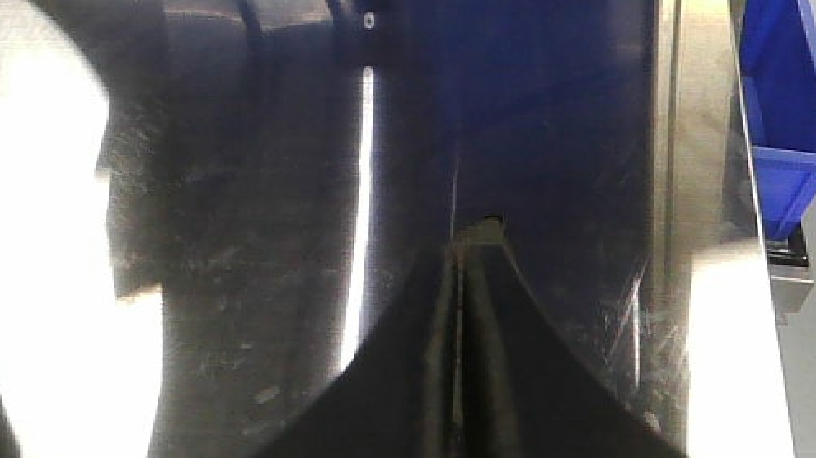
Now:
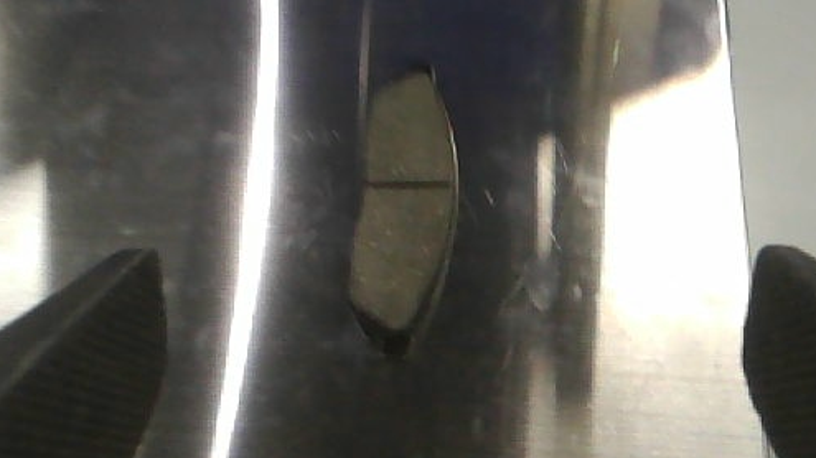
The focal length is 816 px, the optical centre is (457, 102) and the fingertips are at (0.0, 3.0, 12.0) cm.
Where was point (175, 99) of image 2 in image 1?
[291, 242]
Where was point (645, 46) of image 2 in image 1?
[693, 207]
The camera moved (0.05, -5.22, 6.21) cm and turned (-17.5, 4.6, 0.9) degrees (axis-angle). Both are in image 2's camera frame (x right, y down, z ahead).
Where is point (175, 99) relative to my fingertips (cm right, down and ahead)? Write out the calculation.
In image 1: (291, 242)
Lens distortion: small
Corrected for the turn = (291, 242) rotated by (17.5, -4.6, -0.9) degrees = (223, -6)
Disparity in y = -6 - 99 = -105 px
Pixels from centre = -6 - 102 = -108 px
Depth = (focal length * move down - pixels from centre * move ahead) / disparity = (816 * (-5.22) - (-108) * 6.21) / (-105) = (-4259.52 - (-670.68)) / (-105) = -3588.84 / (-105) = 34.2 cm
Right of the camera = (x - centre x) * depth / focal length = (175 - 457) * 34.2 / 816 = -11.8 cm
Down from the camera = (y - centre y) * depth / focal length = (99 - 102) * 34.2 / 816 = -0.1 cm
Offset = (right, down, depth) - fingertips = (-11.8, -0.1, 34.2) - (0.0, 3.0, 12.0) = (-11.8, -3.1, 22.2) cm
If I closed now, would that point be between the fingertips? no
